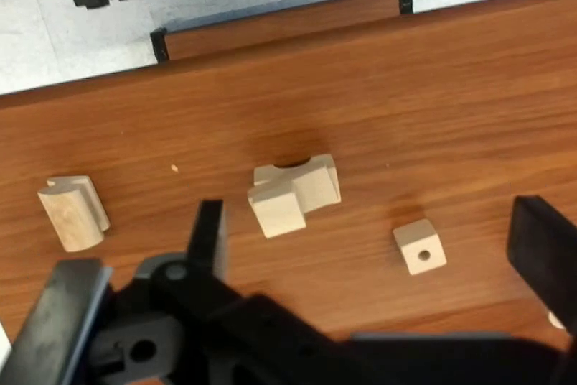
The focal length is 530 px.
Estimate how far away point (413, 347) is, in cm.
9.1
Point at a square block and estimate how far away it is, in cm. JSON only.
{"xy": [421, 247], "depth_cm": 42.0}
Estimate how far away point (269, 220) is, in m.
0.370
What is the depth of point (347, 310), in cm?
46.4
